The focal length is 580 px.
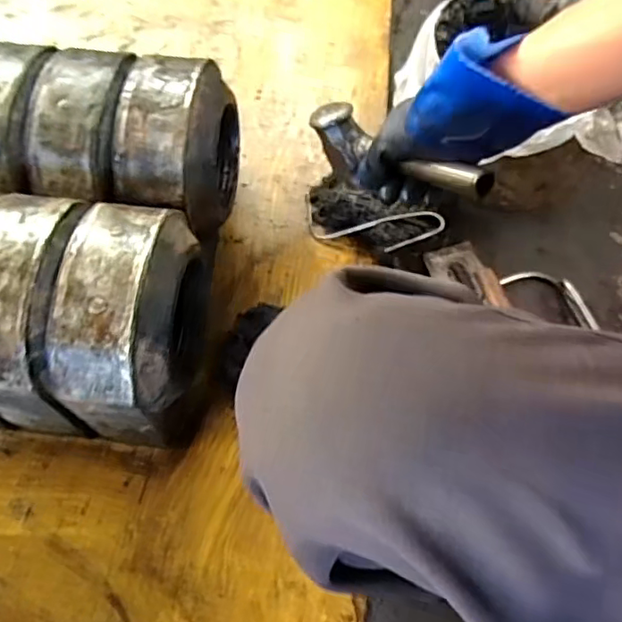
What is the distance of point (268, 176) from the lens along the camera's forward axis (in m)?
0.92

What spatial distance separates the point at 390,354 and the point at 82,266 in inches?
15.89

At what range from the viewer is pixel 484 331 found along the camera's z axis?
0.25m

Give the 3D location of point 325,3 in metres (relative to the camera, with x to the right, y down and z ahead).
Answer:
(0.028, -0.595, 1.125)

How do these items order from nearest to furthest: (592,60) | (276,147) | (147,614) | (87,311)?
(592,60) → (87,311) → (147,614) → (276,147)

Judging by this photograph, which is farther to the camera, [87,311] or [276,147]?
[276,147]

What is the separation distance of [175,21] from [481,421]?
3.651 ft

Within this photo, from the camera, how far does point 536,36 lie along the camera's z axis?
16.39 inches

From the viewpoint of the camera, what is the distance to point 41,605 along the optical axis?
0.63 meters

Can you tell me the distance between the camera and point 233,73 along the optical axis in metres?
1.03

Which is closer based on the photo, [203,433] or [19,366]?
[19,366]

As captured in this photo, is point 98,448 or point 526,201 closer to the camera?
point 98,448

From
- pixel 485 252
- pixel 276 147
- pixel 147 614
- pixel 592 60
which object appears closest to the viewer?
pixel 592 60

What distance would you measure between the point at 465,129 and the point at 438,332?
289mm

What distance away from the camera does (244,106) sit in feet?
3.27

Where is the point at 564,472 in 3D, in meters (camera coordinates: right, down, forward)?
(0.099, 0.063, 0.228)

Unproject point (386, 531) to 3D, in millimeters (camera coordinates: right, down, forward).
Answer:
(29, 84, 221)

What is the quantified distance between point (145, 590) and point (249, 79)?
2.676 feet

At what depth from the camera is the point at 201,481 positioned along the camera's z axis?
2.273 feet

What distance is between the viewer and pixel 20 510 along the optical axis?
67.3 centimetres

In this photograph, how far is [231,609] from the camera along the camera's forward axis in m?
0.63

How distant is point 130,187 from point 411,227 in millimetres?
375

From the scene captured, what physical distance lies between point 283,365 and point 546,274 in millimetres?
703
